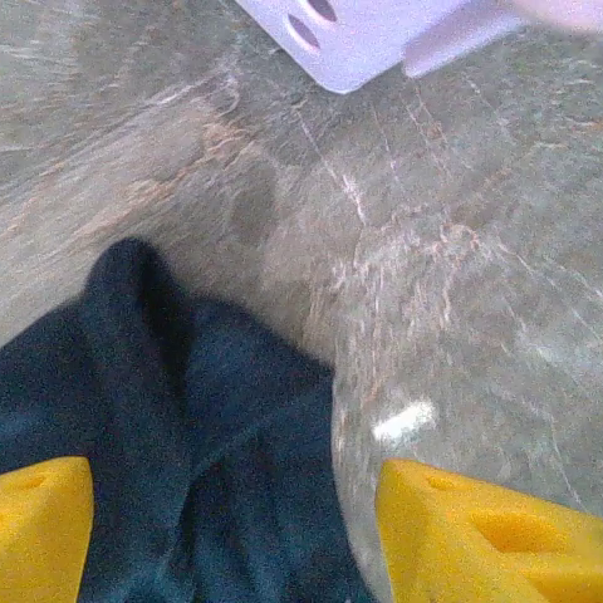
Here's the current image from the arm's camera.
gripper tip distance to the navy cloth @ (192,426):
3.7 cm
